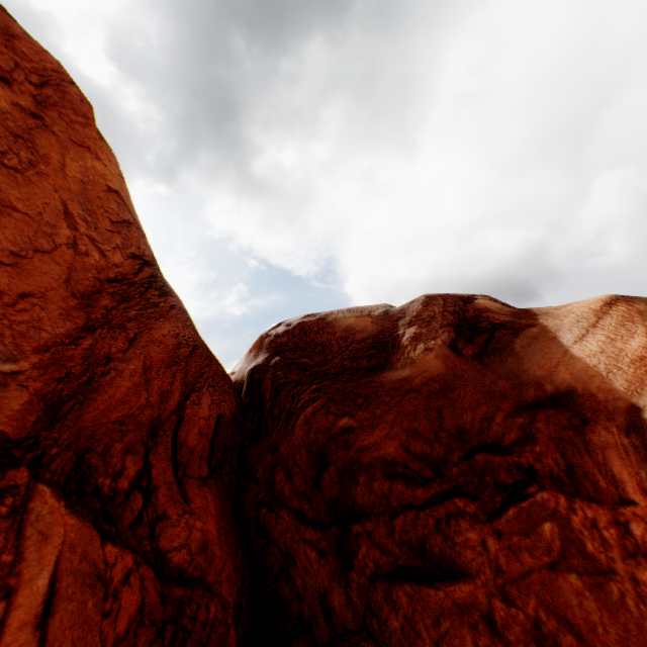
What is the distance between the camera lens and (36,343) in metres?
5.99

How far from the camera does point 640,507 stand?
5.67 m

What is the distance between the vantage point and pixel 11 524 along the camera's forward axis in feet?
13.2

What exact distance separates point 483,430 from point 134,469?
757 centimetres

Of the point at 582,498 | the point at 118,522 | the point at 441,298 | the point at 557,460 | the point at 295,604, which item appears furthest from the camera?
the point at 441,298

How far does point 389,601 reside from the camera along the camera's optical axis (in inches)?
273

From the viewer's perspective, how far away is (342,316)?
13.4m

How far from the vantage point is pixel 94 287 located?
7.84m

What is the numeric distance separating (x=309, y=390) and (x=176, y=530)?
533 cm

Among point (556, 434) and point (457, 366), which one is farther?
point (457, 366)

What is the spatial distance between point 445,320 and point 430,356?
1676mm

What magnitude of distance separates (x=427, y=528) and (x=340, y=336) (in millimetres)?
7207

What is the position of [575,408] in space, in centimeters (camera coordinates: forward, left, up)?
(762, -594, -201)

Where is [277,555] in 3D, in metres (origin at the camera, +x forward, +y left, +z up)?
(9.09, 1.29, -6.52)

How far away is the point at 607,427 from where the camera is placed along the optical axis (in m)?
6.74

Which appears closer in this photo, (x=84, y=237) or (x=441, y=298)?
(x=84, y=237)

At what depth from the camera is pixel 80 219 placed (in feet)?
25.8

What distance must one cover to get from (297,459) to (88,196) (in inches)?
361

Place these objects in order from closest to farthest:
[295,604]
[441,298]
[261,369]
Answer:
[295,604], [441,298], [261,369]

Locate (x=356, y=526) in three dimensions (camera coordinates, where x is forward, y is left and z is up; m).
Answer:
(7.83, -0.80, -4.90)

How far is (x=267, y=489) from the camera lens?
32.1 ft

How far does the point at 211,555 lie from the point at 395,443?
5008mm
